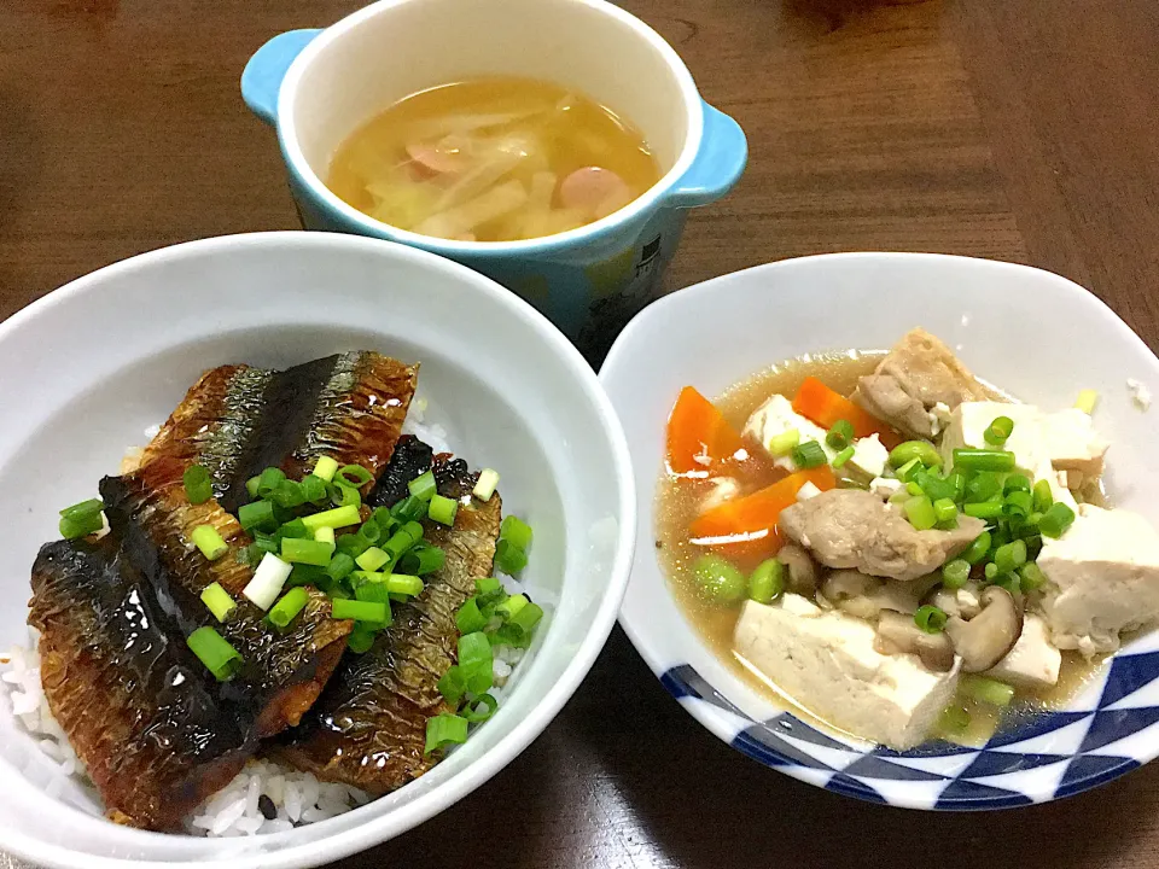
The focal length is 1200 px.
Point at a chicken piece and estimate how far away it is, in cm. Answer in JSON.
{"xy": [871, 535], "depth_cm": 32.4}
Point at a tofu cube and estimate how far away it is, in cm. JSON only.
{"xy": [843, 671], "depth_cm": 31.4}
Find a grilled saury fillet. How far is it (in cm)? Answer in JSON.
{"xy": [403, 653], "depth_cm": 27.1}
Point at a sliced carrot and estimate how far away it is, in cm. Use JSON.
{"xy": [758, 507], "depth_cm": 36.1}
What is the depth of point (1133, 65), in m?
0.471
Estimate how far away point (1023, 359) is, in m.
0.383
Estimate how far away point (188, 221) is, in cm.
40.5
